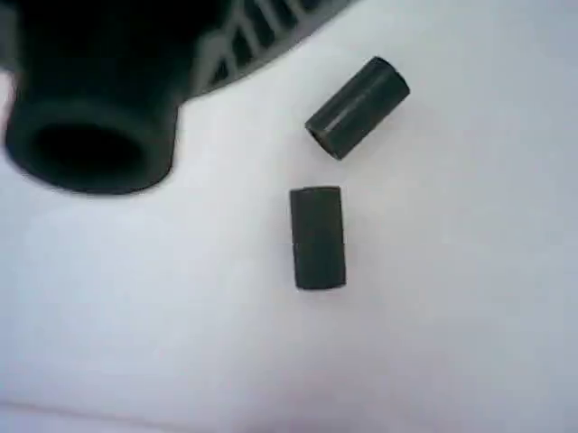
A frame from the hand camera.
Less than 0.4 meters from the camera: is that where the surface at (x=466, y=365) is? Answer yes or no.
Yes
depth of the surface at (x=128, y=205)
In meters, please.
Approx. 0.324 meters
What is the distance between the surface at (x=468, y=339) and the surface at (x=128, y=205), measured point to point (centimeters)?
Approx. 28.1 centimeters
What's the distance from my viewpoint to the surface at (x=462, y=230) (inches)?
Approx. 12.8 inches
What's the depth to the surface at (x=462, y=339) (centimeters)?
Approx. 31.2 centimeters
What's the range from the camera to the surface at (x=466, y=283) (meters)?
Approx. 0.319 meters
